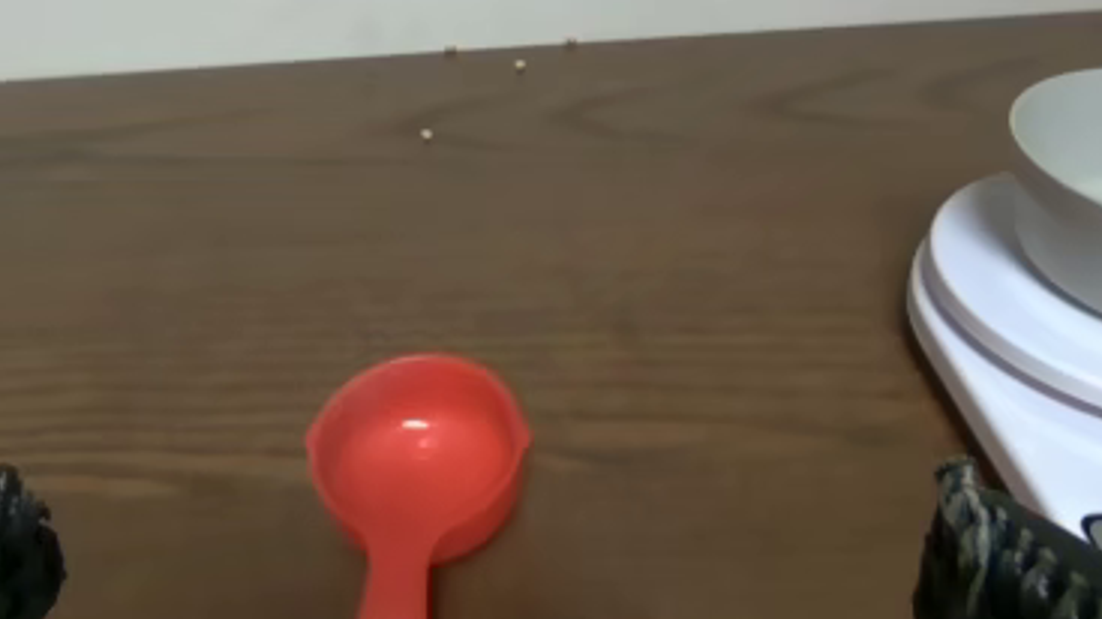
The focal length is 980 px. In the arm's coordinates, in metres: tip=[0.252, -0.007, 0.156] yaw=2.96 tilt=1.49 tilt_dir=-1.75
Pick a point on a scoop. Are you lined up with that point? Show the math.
Scoop: pixel (415, 437)
Spot straight below the gripper: below the image
Offset right in the image ≈ -0.033 m
Offset up in the image ≈ 0.163 m
Image right, in the arm's axes = (cos(yaw), sin(yaw)) = (cos(2.96), sin(2.96)) = (-0.984, 0.181)
Image up, in the arm's axes = (-sin(yaw), cos(yaw)) = (-0.181, -0.984)
Move = offset right × image right + offset up × image up = -0.033 × (-0.984, 0.181) + 0.163 × (-0.181, -0.984) = (0.003, -0.166) m
Target = tip + move = (0.252, -0.007) + (0.003, -0.166) = (0.255, -0.173) m
Distance to move = √(0.003² + (-0.166)²) = 0.166 m
Lined up (within 0.02 m)? 0.166 ≥ 0.02, so no
